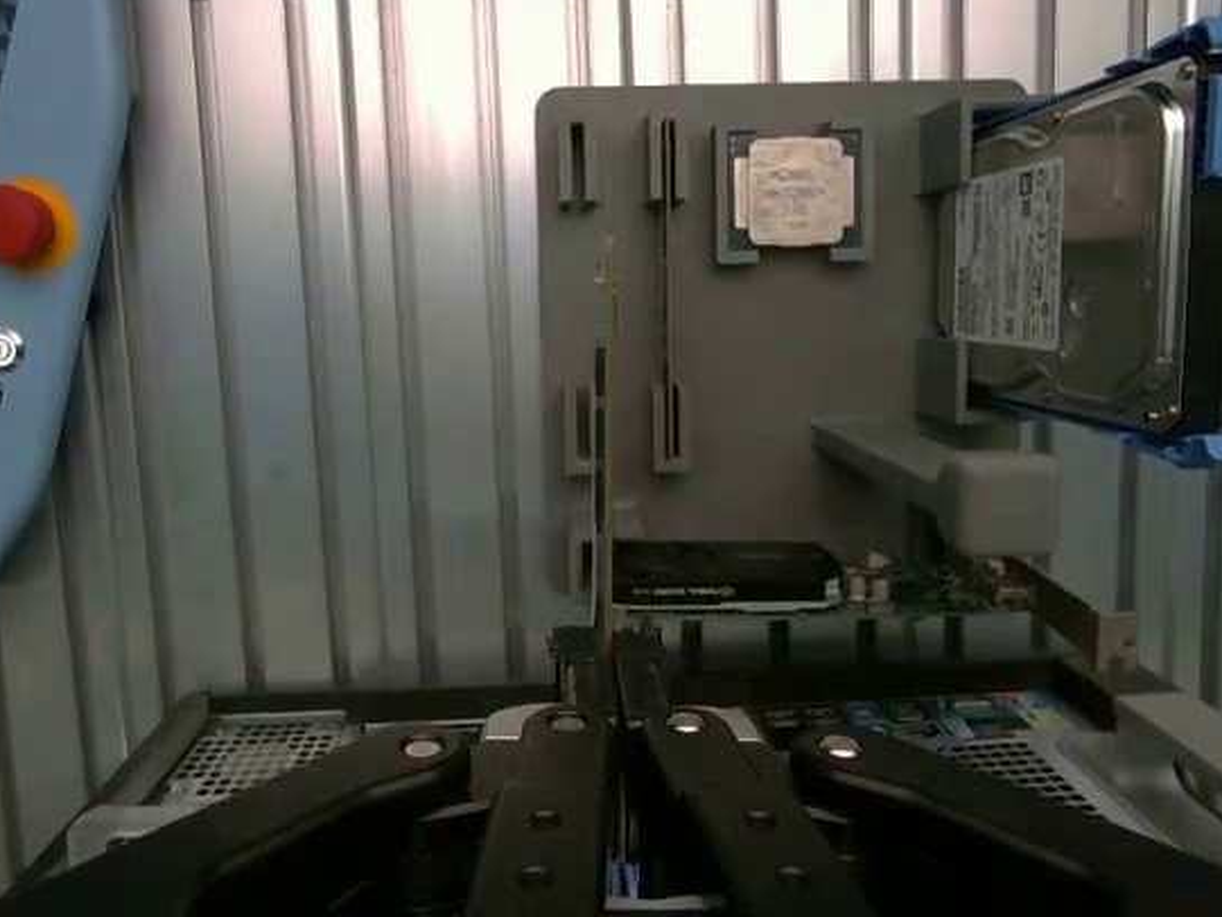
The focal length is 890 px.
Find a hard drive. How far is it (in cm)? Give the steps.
Pixel: (1096, 274)
Endpoints: (1090, 420), (1106, 82)
Size in pixels = sqrt((1106 - 1090)**2 + (420 - 82)**2) = 338 px
Physical size ~ 10.2 cm
Depth = focal length * physical size / size in pixels = 890 * 10.2 / 338 = 26.9 cm
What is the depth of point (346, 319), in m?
0.387
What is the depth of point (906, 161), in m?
0.374
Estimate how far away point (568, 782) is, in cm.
9.3
